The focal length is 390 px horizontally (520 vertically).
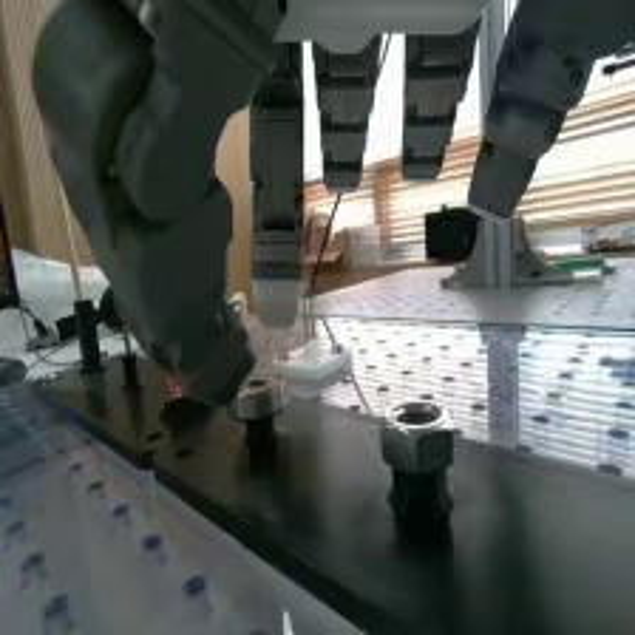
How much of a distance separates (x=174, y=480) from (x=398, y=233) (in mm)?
2729

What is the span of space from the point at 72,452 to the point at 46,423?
5.4 centimetres

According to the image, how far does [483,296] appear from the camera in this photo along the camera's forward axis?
16.46 inches

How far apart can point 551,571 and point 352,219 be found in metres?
3.272

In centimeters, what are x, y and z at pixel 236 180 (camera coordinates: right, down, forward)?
(-66.6, -80.5, 304.5)

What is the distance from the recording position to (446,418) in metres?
0.102

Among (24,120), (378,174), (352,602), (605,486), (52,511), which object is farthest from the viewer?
(378,174)

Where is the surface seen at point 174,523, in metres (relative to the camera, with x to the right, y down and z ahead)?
(-0.046, 0.049, 0.122)

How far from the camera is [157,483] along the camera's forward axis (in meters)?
0.145

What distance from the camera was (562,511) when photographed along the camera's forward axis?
0.097 meters

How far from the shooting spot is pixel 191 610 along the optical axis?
90 millimetres

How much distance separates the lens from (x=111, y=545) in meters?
0.115

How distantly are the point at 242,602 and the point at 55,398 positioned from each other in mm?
205

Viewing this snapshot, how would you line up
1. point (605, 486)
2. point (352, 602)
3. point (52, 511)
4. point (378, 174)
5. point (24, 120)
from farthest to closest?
point (378, 174) → point (24, 120) → point (52, 511) → point (605, 486) → point (352, 602)

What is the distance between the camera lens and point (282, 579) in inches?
3.75

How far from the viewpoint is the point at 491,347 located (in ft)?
0.810

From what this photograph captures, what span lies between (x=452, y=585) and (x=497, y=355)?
0.172 m

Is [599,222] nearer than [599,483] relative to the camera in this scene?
No

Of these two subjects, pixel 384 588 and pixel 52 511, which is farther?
pixel 52 511

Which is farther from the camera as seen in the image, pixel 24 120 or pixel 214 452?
pixel 24 120

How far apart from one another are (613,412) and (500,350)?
0.292 ft

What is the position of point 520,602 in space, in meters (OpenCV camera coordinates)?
(0.039, 0.042, 0.075)

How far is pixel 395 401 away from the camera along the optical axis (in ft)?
0.612
